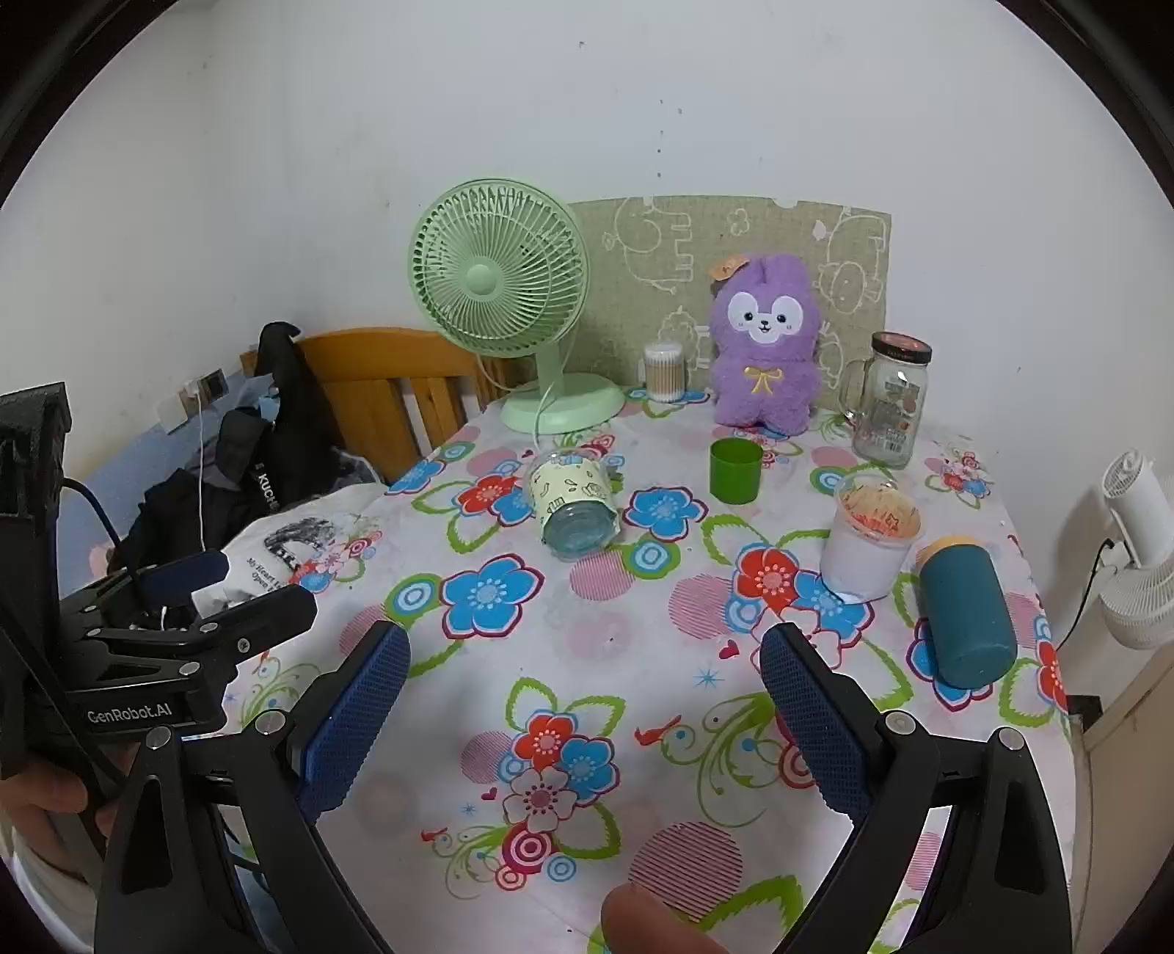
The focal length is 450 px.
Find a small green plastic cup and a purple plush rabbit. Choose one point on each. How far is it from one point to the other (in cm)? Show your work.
Small green plastic cup: pixel (736, 470), depth ≈ 39.1 cm
Purple plush rabbit: pixel (765, 346), depth ≈ 46.7 cm
Difference in the image plane ≈ 16.6 cm
Depth difference = 46.7 - 39.1 = 7.6 cm
Total distance = √(difference in the image plane² + depth difference²) = √(16.6² + 7.6²) = 18.3 cm
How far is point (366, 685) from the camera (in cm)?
8.6
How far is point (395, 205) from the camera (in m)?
0.625
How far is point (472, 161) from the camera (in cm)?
53.9
